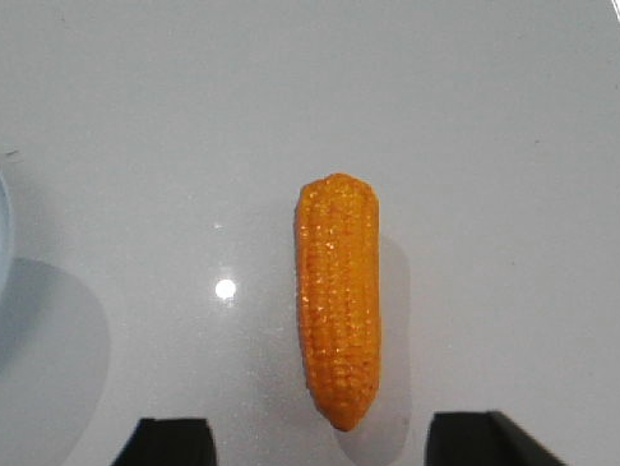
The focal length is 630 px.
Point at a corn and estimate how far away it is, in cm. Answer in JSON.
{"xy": [337, 211], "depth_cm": 32.3}
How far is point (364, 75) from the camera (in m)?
0.424
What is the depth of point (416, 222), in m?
0.364
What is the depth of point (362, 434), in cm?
31.3
